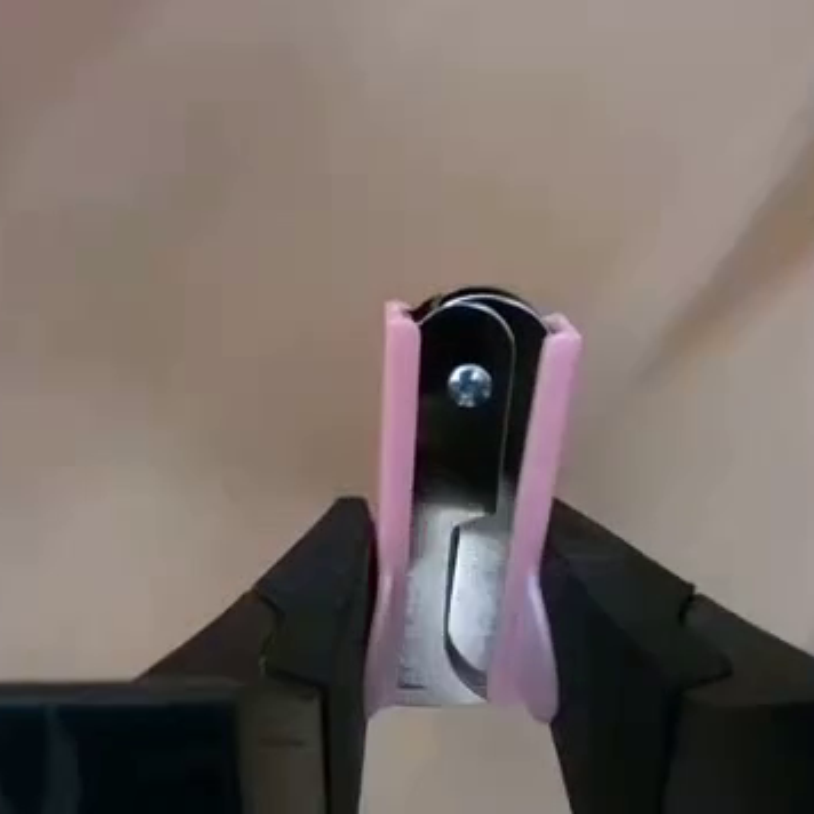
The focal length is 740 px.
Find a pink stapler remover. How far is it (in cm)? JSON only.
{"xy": [476, 355], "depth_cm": 8.3}
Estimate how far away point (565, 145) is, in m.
0.104
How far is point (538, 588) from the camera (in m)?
0.088
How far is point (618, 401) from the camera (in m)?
0.122
